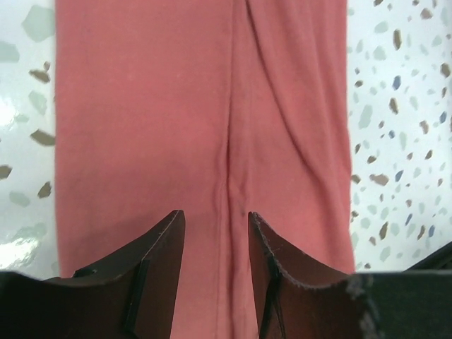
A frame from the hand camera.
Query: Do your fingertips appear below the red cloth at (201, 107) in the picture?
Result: Yes.
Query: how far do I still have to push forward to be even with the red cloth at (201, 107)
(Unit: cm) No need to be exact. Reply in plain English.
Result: Ignoring sideways offset, the red cloth at (201, 107) is ahead of the fingertips along the tool axis by 9 centimetres.
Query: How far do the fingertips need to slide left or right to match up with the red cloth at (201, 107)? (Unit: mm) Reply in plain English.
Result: The side offset from the fingertips to the red cloth at (201, 107) works out to 13 millimetres to the left.
